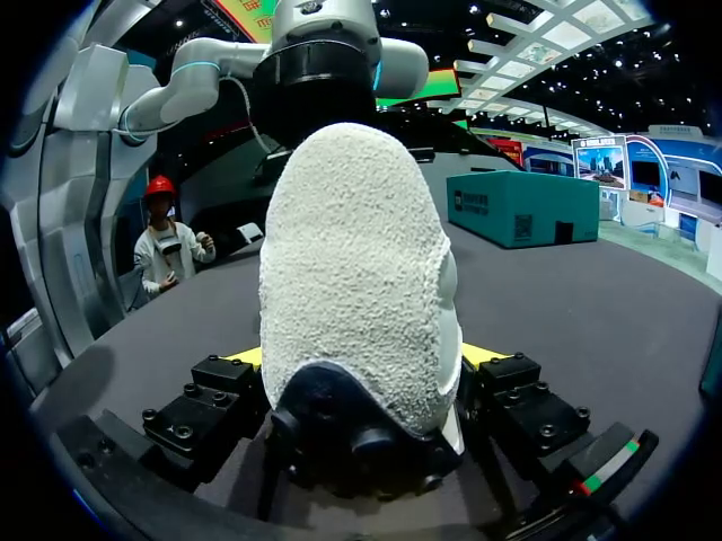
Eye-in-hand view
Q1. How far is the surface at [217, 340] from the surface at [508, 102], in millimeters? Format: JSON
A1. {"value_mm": 8012}

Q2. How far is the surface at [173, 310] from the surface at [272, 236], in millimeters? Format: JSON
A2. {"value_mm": 309}

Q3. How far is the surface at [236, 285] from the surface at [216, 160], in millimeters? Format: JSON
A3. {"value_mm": 2940}

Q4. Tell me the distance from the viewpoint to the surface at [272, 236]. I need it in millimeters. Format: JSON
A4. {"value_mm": 69}

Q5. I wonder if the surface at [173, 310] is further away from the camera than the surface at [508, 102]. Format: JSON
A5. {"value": false}

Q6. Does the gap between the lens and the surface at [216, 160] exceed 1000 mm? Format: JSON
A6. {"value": true}

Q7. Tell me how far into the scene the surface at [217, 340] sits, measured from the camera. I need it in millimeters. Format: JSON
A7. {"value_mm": 186}

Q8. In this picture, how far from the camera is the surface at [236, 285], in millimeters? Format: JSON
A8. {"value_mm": 331}

